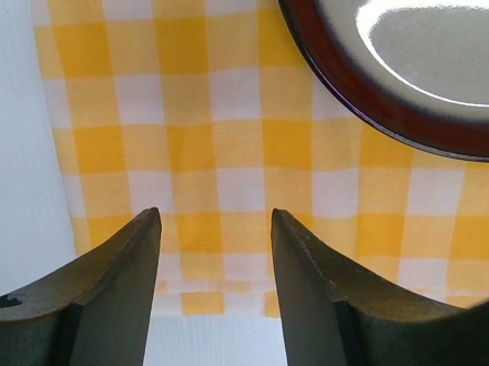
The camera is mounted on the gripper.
In the pointing direction, the distance still to close between the jaws and the plate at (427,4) is 0.084 meters.
Projected onto the approach axis, the distance from the fingertips to the cloth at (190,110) comes to 0.075 meters.
The lateral correction needed for the cloth is to the left.
The side-to-side move that centers the gripper on the plate is 0.087 meters to the right.
